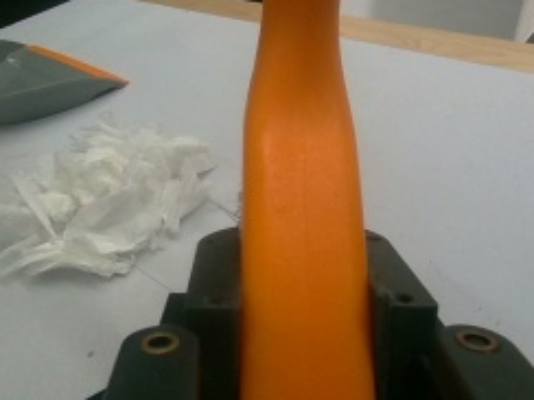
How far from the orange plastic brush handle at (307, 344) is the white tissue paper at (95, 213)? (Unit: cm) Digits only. 20.3
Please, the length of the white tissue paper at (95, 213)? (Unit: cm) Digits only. 13.2
